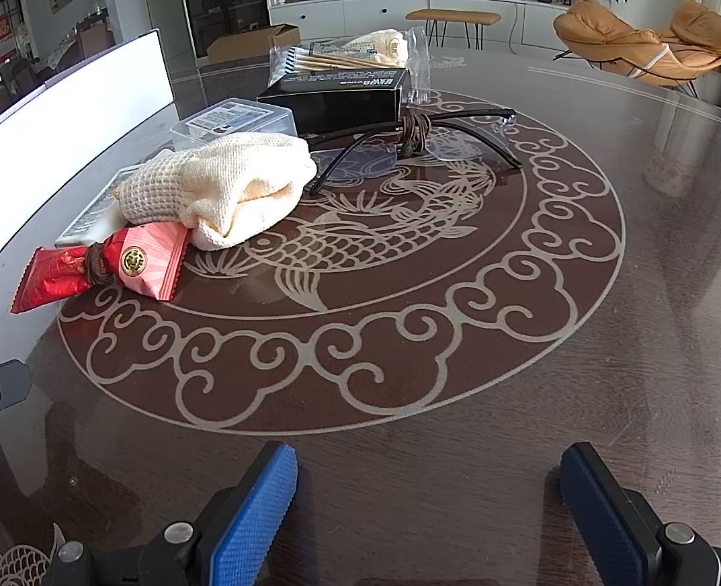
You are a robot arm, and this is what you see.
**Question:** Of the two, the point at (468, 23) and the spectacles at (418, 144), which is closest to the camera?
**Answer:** Out of the point at (468, 23) and the spectacles at (418, 144), closest to the camera is the spectacles at (418, 144).

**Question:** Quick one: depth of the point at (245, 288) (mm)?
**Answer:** The point at (245, 288) has a depth from the camera of 183 millimetres.

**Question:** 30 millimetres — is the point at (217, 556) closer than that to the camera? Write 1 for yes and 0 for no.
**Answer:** 0

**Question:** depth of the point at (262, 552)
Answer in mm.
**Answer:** Measured from the camera, the point at (262, 552) is 85 millimetres away.

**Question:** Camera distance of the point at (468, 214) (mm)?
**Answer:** In this image, the depth of the point at (468, 214) is roughly 202 millimetres.

